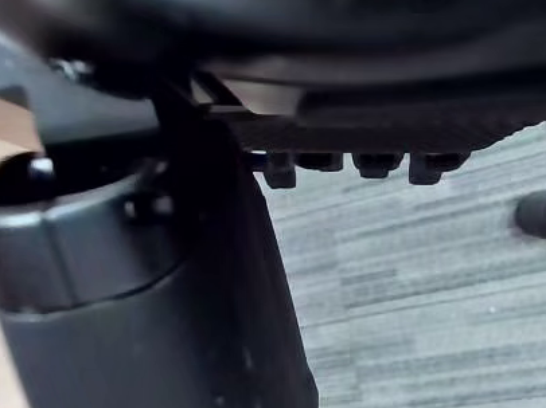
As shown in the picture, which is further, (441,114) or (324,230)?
(324,230)

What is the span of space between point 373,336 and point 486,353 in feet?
0.522

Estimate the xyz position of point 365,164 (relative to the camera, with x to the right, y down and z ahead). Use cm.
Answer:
(2.4, -1.0, 10.5)

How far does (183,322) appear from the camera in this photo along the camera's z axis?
0.052 metres

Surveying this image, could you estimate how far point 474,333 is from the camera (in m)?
0.525

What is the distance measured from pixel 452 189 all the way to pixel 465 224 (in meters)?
0.056

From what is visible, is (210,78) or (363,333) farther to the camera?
(363,333)

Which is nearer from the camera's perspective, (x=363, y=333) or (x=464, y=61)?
(x=464, y=61)

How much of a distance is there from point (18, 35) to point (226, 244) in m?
0.035

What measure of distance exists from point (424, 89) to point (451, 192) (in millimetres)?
581

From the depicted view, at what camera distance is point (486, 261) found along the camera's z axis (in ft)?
1.773

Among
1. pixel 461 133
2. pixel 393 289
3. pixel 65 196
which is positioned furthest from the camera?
pixel 393 289

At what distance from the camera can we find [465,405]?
50.7cm

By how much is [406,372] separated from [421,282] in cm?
13.4

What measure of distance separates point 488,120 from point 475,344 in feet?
1.836

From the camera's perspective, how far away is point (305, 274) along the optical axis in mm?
648

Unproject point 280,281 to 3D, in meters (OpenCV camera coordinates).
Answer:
(0.001, 0.016, 0.082)

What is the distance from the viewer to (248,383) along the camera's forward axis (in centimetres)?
6.1

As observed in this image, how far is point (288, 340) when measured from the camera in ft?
0.259

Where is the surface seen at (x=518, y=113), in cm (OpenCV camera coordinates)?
(3.8, -1.4, 6.1)

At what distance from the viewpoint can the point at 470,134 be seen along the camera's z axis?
0.073 meters

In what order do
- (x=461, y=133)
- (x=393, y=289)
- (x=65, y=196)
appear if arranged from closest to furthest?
(x=65, y=196) → (x=461, y=133) → (x=393, y=289)

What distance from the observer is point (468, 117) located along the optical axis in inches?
2.51
